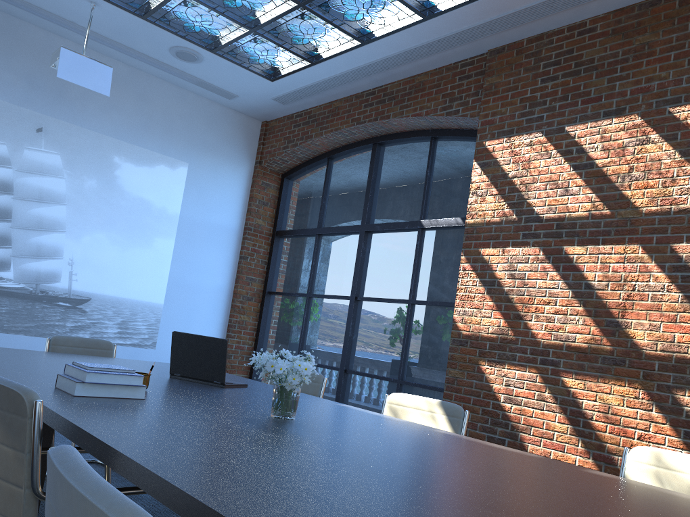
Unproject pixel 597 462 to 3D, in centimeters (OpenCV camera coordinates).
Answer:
(173, 140, 406)

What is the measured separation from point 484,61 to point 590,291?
2.46m

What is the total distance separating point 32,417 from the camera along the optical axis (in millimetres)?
1596

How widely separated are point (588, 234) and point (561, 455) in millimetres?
1633

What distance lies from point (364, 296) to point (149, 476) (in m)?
5.49

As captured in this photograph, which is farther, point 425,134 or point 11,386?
point 425,134

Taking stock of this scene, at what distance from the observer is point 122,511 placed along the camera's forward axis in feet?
2.46

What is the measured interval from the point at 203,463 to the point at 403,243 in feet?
16.9

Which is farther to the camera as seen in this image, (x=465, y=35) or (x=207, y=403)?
(x=465, y=35)

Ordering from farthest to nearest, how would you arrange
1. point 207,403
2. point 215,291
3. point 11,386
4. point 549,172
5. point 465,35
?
point 215,291
point 465,35
point 549,172
point 207,403
point 11,386

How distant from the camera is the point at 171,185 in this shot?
293 inches

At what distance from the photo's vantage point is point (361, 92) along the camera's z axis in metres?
6.87

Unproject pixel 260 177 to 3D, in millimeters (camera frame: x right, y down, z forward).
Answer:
(-1144, -1100, 8192)

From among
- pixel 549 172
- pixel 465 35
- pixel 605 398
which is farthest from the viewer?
pixel 465 35

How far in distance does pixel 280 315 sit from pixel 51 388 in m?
5.52

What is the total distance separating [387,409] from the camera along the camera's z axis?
11.7 ft

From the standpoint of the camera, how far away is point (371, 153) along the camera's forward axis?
724cm

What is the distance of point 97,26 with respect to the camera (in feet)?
20.5

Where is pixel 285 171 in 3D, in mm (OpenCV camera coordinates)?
(-830, -1197, 8358)

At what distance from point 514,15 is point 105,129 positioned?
459 cm

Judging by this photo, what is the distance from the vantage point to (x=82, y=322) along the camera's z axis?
6.71m

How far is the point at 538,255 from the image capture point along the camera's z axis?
4.74m

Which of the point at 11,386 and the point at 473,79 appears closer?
the point at 11,386
